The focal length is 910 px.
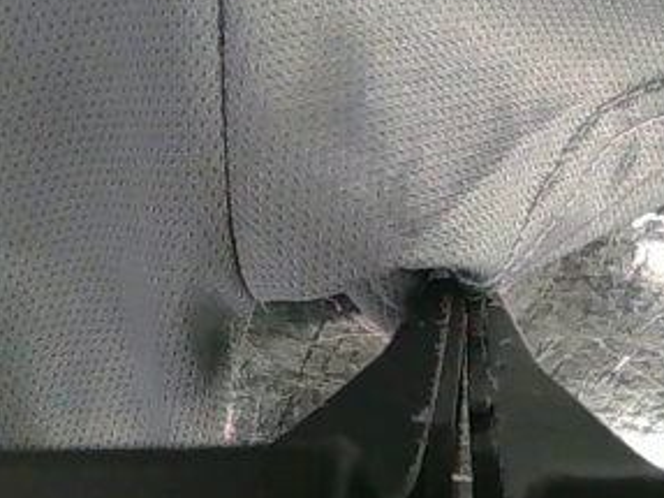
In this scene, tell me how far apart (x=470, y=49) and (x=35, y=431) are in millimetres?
85

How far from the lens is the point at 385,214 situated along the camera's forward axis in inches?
5.20

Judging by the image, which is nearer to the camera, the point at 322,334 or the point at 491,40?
the point at 491,40

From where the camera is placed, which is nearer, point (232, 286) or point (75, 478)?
point (75, 478)

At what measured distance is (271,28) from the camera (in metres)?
0.118

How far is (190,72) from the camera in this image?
0.119 meters

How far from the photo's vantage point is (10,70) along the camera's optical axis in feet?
0.384

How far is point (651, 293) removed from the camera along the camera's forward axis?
0.551 ft

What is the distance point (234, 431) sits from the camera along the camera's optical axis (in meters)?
0.157

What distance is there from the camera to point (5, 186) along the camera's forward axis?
125mm

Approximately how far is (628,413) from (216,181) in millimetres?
103

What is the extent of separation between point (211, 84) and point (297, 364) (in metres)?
0.054

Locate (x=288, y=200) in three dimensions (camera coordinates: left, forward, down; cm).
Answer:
(0.6, 13.0, -0.7)

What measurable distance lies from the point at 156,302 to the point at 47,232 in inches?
0.72

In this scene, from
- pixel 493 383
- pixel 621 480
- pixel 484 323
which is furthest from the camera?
pixel 484 323

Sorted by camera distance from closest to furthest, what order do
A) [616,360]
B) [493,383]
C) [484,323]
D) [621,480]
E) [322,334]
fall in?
[621,480] < [493,383] < [484,323] < [322,334] < [616,360]

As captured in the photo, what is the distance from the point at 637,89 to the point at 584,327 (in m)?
0.053

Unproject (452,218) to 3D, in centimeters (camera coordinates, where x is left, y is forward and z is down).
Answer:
(-1.8, 13.4, -0.5)

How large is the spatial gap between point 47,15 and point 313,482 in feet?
0.306

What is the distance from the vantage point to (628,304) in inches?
6.63

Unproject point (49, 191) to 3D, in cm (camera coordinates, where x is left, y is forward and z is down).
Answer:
(3.7, 12.6, -0.8)

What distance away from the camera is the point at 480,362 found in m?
0.107

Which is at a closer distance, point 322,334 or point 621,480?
point 621,480
